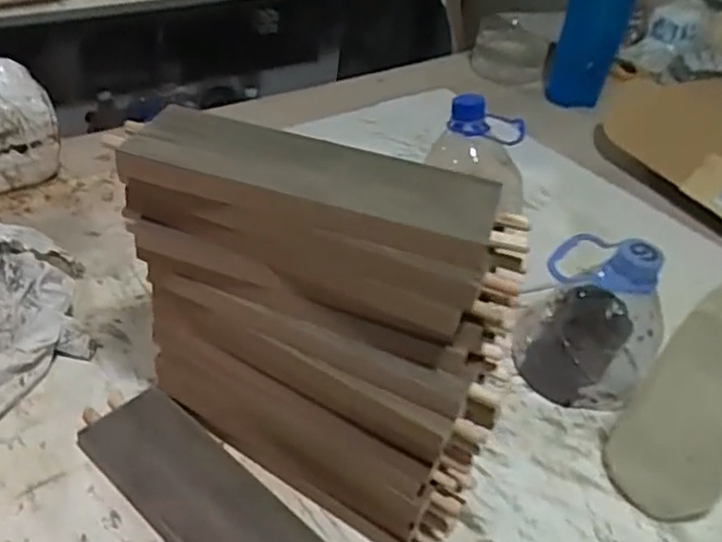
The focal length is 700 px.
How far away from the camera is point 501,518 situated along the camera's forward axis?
47.4 centimetres

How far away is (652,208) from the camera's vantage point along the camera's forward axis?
791 mm

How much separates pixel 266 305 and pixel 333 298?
45 millimetres

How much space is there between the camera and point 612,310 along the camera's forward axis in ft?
1.679

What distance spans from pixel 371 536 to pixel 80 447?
0.680 feet

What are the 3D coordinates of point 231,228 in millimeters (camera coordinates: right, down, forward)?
(-71, -23, 377)

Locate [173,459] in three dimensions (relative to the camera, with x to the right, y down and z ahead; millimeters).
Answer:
(-128, 128, 463)

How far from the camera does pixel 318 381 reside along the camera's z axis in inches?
15.59

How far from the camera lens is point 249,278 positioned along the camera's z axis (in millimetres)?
393

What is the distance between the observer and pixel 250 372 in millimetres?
433

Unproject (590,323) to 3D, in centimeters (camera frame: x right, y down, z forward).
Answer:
(16.6, 3.8, 52.8)

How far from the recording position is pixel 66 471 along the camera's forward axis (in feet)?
1.496

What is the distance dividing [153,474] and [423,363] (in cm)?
20.8

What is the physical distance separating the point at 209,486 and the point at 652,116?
671mm

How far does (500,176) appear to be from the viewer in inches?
25.57

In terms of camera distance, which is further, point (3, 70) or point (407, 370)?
point (3, 70)

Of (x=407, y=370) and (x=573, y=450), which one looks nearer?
(x=407, y=370)

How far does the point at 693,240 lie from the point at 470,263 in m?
0.531

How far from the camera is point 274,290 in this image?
0.392 meters

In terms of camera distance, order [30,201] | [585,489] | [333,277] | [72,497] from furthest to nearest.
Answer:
[30,201] > [585,489] > [72,497] > [333,277]

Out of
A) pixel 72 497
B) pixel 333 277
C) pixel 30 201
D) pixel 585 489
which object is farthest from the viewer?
pixel 30 201

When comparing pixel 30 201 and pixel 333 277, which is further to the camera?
pixel 30 201

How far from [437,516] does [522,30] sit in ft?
2.431
